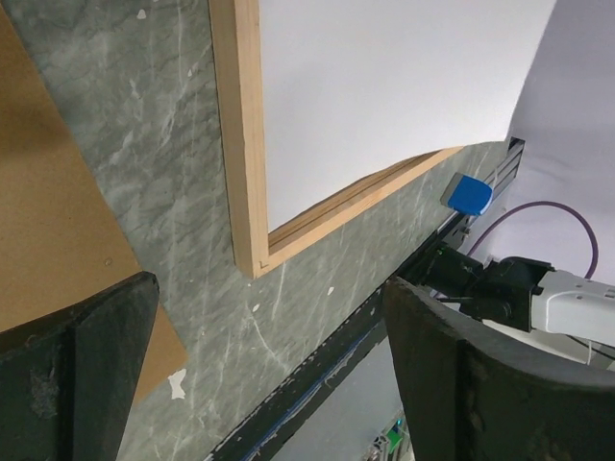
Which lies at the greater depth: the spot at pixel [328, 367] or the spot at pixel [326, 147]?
The spot at pixel [328, 367].
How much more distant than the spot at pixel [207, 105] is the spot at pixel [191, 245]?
35 mm.
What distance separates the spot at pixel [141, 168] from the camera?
210 mm.
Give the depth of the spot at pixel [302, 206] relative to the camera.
325 mm.
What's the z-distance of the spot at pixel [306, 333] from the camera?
427 mm.
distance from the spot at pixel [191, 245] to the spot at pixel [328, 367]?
308 mm.
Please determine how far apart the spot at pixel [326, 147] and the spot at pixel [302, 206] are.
48 mm.
